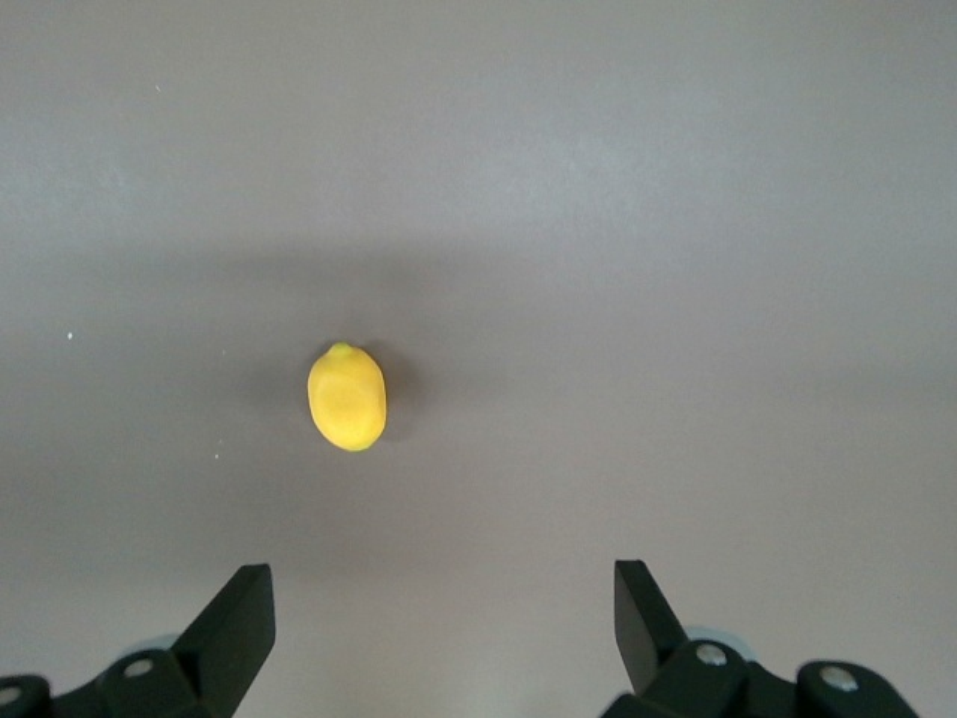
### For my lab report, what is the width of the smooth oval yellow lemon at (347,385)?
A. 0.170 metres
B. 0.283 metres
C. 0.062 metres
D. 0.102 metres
C

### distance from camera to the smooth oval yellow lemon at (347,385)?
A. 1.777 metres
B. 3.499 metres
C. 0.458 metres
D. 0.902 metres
C

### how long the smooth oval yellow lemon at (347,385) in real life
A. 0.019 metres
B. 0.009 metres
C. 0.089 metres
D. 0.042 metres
C

